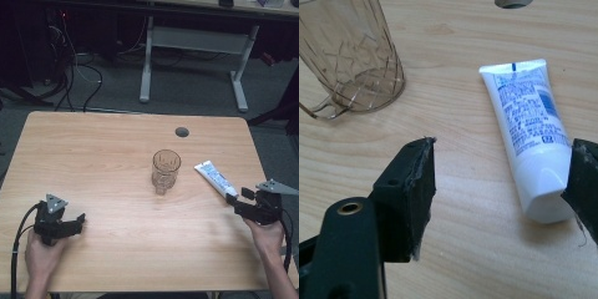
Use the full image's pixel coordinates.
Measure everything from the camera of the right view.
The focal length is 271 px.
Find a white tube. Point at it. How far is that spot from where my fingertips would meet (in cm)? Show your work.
Where the fingertips would meet: at (501, 170), depth ≈ 11.2 cm
White tube: at (528, 138), depth ≈ 16.0 cm
Forward = object depth - fingertip depth = 16.0 - 11.2 = 4.8 cm
Right of the fingertips ≈ 2.0 cm
Down from the fingertips ≈ -1.5 cm
Distance = √(forward² + right² + down²) = √(4.8² + 2.0² + (-1.5)²) = 5.4 cm
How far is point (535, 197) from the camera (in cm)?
14.0
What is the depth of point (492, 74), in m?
0.240
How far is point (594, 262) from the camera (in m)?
0.152
